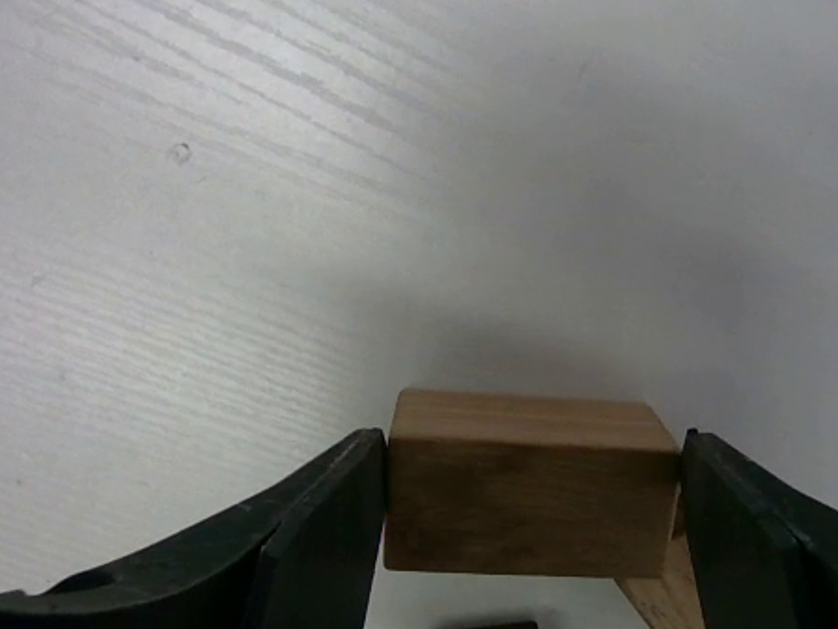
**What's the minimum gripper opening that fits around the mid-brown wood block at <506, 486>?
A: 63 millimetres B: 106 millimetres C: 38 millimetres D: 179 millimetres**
C

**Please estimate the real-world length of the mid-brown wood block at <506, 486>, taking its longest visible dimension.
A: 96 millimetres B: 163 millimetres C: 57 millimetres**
C

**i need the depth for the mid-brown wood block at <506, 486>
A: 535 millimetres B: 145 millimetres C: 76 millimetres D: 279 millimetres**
B

